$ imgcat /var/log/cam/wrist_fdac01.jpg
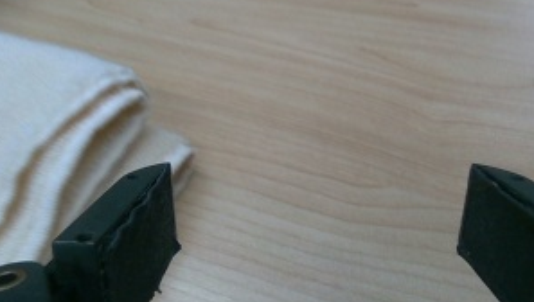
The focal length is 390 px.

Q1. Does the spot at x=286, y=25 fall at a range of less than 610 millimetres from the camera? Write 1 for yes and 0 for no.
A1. 1

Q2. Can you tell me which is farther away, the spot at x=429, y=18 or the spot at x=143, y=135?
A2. The spot at x=429, y=18

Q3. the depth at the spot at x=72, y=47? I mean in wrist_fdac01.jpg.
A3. 261 millimetres

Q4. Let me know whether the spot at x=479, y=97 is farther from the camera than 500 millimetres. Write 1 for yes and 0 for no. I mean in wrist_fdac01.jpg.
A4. 0

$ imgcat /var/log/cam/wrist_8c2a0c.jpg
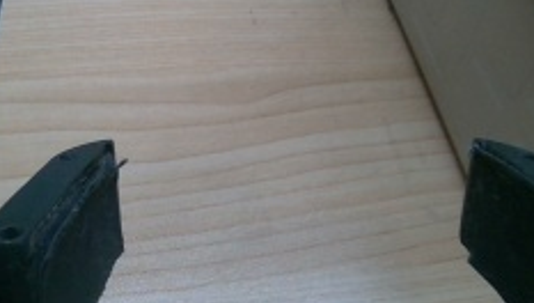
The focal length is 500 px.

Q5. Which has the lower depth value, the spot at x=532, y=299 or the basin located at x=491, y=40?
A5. The spot at x=532, y=299

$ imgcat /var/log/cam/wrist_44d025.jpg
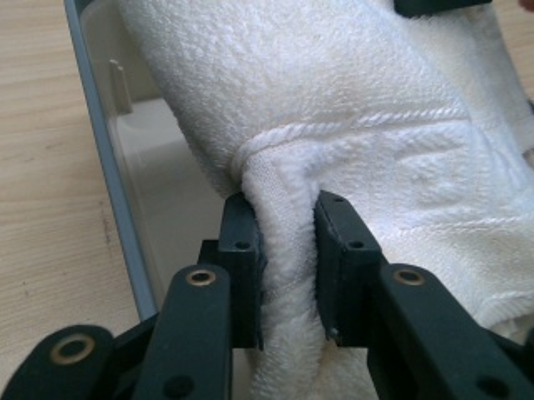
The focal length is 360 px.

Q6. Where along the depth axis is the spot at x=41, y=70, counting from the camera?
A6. 271 millimetres

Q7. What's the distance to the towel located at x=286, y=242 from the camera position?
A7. 91 millimetres

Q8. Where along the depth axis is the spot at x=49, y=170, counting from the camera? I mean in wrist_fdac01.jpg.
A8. 132 millimetres

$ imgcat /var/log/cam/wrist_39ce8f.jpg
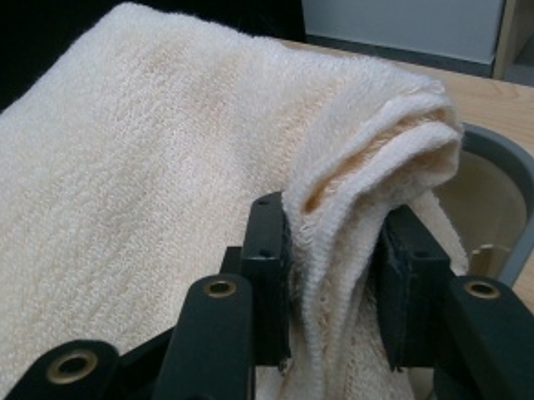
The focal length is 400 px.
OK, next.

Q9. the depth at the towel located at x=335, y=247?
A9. 83 millimetres

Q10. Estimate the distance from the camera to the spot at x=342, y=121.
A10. 88 millimetres

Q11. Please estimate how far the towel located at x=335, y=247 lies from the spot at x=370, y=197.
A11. 13 millimetres

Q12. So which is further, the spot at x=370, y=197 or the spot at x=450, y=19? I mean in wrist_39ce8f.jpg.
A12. The spot at x=450, y=19

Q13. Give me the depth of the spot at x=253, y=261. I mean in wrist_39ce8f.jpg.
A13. 75 millimetres

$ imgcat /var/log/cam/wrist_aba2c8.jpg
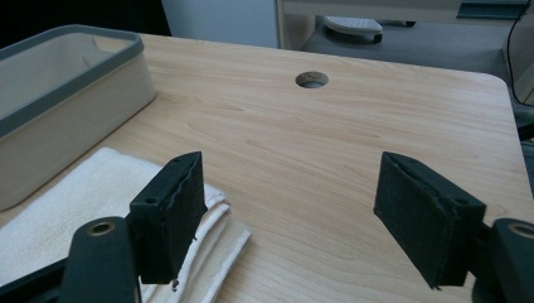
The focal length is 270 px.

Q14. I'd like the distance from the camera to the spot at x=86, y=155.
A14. 335 millimetres

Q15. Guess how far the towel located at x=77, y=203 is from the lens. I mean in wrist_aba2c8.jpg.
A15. 210 millimetres

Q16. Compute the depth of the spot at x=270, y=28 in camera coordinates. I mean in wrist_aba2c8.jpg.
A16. 1480 millimetres

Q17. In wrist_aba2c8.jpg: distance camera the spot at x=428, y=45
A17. 1661 millimetres

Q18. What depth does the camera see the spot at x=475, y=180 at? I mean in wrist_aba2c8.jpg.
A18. 257 millimetres

